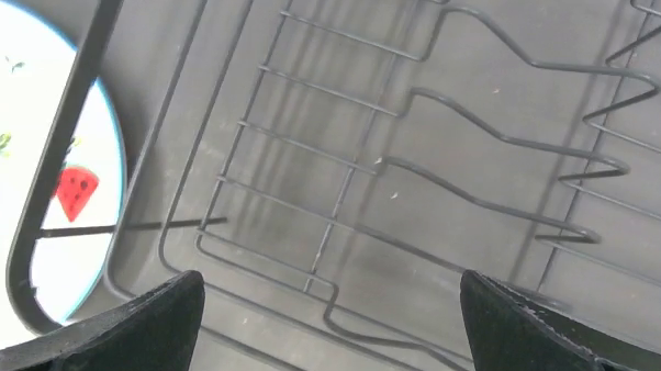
### How far do the fingertips need to slide left or right to match up with the rack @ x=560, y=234?
122 millimetres right

